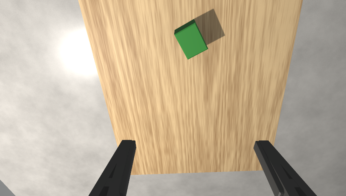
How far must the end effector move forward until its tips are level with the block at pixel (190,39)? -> Approx. 19.7 centimetres.
